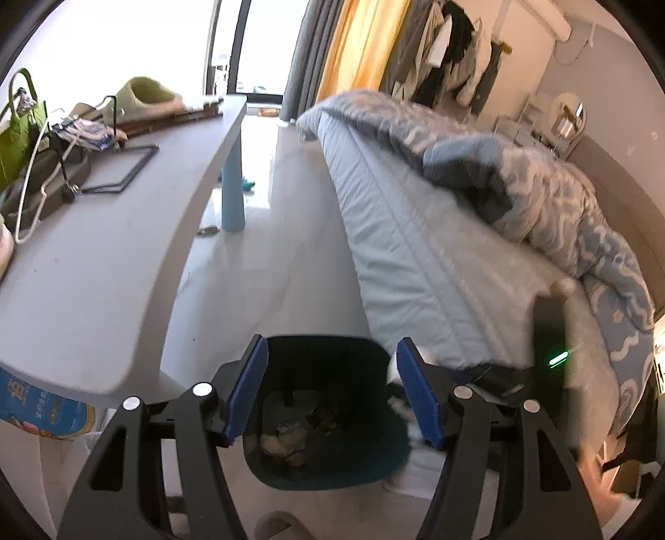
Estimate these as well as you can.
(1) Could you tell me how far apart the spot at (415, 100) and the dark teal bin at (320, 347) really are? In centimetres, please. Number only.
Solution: 180.8
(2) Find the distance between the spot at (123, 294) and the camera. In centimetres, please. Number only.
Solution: 15.3
